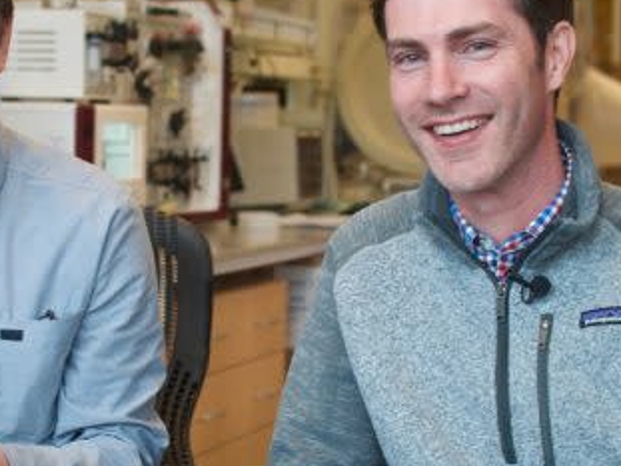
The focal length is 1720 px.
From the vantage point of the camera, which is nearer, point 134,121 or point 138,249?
point 138,249

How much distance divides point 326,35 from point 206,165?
252cm

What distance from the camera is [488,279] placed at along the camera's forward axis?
1.81m

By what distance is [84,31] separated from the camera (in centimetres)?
412

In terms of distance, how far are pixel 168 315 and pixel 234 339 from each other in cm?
196

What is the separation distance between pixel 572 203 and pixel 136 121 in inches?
103

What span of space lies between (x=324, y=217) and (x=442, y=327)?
386 centimetres

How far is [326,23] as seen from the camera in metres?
7.43

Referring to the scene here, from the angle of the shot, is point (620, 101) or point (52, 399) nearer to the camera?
point (52, 399)

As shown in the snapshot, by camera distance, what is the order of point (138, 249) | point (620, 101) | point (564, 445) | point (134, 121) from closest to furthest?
point (564, 445) < point (138, 249) < point (134, 121) < point (620, 101)

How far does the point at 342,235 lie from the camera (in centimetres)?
194

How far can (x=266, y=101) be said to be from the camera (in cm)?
629

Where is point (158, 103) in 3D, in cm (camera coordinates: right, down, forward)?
(-42, -36, 472)

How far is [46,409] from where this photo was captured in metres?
2.00

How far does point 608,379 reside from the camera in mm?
1734

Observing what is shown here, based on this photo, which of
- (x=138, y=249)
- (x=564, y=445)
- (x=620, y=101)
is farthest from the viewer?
(x=620, y=101)

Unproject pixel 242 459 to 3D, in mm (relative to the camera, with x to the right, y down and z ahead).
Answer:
(-178, 592, 4516)

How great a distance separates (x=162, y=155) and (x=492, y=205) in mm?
2979

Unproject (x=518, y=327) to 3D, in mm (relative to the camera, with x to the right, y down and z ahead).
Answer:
(212, 96, 1777)

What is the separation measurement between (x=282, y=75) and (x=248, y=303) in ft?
7.54

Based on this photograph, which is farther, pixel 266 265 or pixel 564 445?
pixel 266 265

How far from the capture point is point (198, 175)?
4.98m

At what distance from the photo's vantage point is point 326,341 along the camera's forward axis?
1900mm
